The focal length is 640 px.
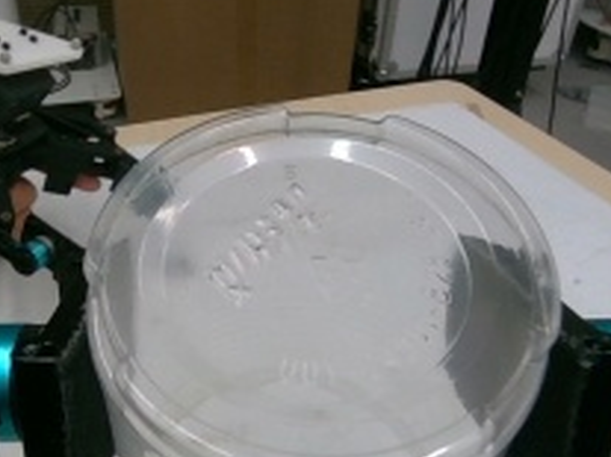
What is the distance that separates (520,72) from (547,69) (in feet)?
4.152

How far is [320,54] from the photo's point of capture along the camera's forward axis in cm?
205.2

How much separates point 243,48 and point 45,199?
156.4 centimetres

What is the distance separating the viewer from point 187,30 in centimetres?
186.1

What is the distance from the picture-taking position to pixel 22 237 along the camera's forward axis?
1.048 ft

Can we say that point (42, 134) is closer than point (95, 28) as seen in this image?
Yes

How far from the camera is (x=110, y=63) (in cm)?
213.7

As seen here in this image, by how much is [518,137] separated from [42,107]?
460mm

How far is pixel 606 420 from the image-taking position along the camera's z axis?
78mm

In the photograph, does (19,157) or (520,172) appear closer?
(19,157)

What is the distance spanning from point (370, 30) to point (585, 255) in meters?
1.813

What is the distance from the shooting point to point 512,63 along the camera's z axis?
1.449 metres

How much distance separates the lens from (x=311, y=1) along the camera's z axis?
6.388ft

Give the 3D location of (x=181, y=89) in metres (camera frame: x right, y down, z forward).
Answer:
(-0.385, -0.425, 1.960)

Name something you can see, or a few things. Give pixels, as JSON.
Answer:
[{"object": "clear cup", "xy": [314, 349]}]

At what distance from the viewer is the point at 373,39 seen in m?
2.156

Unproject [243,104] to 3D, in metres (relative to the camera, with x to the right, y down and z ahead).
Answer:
(-0.203, -0.393, 2.054)

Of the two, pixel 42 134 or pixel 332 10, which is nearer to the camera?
pixel 42 134
